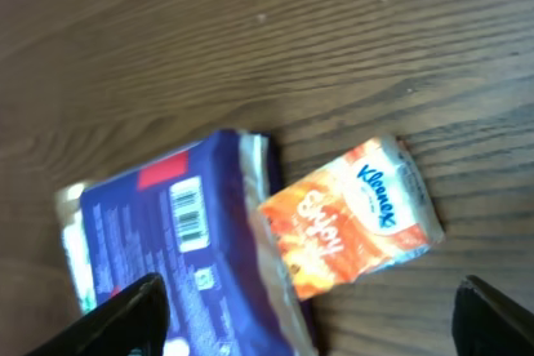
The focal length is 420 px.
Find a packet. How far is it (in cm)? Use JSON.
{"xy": [354, 221], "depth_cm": 18.7}
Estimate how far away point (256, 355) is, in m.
0.184
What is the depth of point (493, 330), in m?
0.074
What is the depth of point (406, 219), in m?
0.175
